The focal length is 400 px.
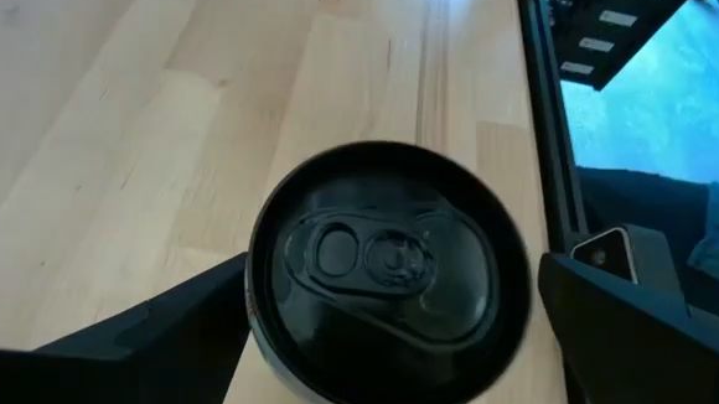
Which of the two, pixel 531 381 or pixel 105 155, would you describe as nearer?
pixel 531 381

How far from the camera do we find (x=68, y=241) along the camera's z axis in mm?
220

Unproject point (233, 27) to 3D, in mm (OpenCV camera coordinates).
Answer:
(-100, -138, 316)

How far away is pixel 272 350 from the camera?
0.069 metres

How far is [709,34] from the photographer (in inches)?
74.14

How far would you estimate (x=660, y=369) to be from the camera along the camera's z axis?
0.224 ft

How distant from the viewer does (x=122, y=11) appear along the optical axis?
1.007ft

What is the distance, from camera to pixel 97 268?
0.215 metres

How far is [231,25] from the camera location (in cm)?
31.7

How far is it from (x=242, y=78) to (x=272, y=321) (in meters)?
0.257

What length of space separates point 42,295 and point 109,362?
202 millimetres

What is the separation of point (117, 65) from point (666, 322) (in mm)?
332

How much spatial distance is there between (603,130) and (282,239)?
1657 millimetres

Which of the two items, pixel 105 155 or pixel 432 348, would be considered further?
pixel 105 155

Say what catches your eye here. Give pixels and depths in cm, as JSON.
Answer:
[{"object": "can", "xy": [387, 295], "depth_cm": 7.4}]

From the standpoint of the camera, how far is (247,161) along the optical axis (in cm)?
26.0

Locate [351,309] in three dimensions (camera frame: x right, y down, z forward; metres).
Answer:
(-0.001, 0.019, 0.073)

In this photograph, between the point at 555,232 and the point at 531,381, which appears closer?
the point at 531,381
